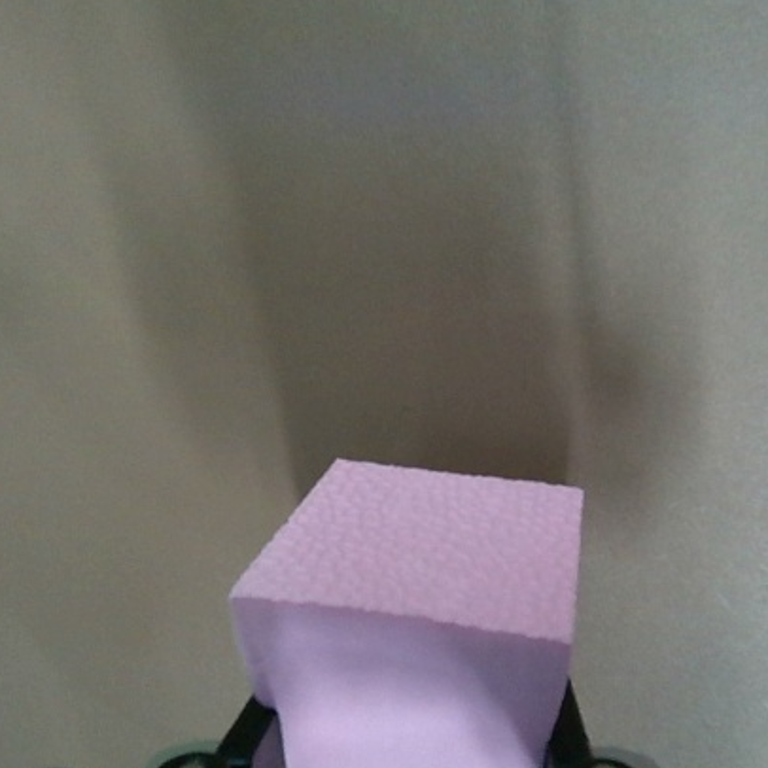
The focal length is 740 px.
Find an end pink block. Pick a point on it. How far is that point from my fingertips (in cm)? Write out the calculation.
Where the fingertips would meet: pixel (417, 733), depth ≈ 16.4 cm
End pink block: pixel (405, 613), depth ≈ 12.2 cm
Ahead = object depth − fingertip depth = 12.2 − 16.4 = -4.2 cm
Right of the fingertips ≈ 0.1 cm
Down from the fingertips ≈ -3.6 cm
Total distance = √(ahead² + right² + down²) = √((-4.2)² + 0.1² + (-3.6)²) = 5.5 cm
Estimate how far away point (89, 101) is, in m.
0.193
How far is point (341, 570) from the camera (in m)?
0.134
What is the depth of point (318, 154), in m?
0.180
